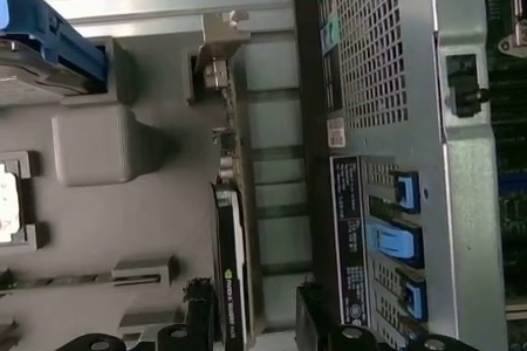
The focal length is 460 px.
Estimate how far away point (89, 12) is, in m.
0.310
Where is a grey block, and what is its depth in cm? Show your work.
Position in the image: (103, 146)
Edges: (106, 104), (112, 183)
Size in the image = sqrt((112 - 106)**2 + (183 - 104)**2) = 79 px
Actual size ~ 2.9 cm
Depth = focal length * actual size / size in the image = 460 * 2.9 / 79 = 16.9 cm
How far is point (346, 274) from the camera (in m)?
0.298
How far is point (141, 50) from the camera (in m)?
0.306
